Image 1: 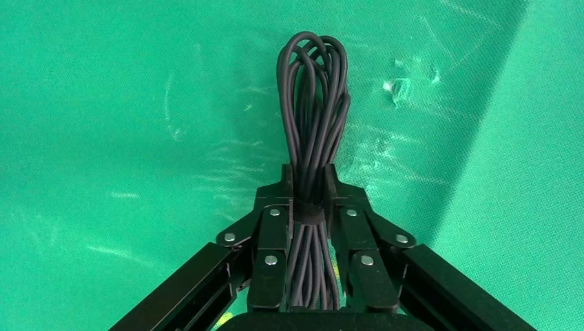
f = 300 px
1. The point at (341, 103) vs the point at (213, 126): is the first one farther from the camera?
no
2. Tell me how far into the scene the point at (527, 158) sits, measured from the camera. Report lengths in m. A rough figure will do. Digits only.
0.17
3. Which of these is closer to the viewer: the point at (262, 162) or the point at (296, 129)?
point at (296, 129)
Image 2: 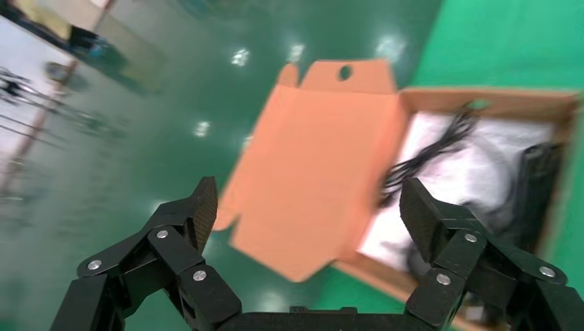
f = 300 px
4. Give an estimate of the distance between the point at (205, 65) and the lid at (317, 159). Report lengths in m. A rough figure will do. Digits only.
0.47
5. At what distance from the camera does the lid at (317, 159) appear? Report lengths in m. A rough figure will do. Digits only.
0.42
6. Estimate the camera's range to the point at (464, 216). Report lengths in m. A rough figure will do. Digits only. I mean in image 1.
0.18
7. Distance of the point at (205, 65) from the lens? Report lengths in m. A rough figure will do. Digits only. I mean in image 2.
0.73
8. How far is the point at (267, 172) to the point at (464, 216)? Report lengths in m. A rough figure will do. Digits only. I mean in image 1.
0.12
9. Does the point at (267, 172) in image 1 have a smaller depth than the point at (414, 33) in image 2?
yes
